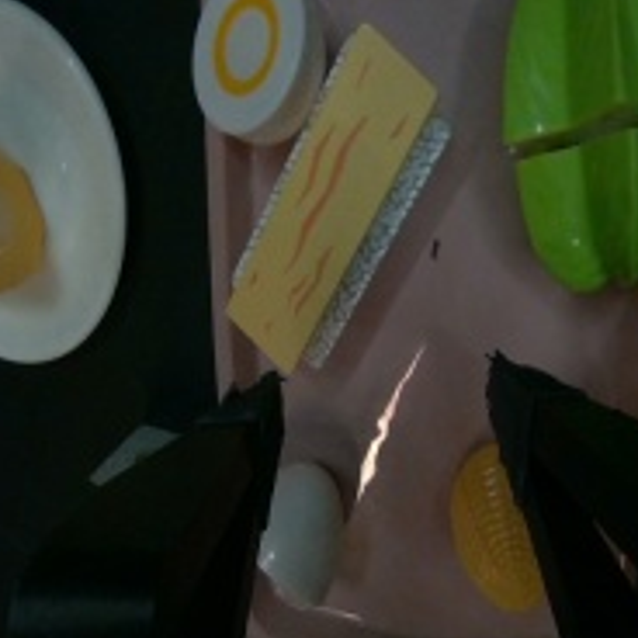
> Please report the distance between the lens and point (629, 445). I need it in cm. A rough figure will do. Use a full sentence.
The distance between the lens and point (629, 445) is 9 cm.
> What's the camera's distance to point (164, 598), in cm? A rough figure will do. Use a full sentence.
Point (164, 598) is at a depth of 7 cm.
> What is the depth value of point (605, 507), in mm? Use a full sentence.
Looking through the camera, point (605, 507) is about 86 mm away.
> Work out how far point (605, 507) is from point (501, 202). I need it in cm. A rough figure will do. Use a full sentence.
The 3D distance between point (605, 507) and point (501, 202) comes to 12 cm.
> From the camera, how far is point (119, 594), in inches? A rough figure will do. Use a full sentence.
Point (119, 594) has a depth from the camera of 3 in.
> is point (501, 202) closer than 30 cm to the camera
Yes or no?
Yes
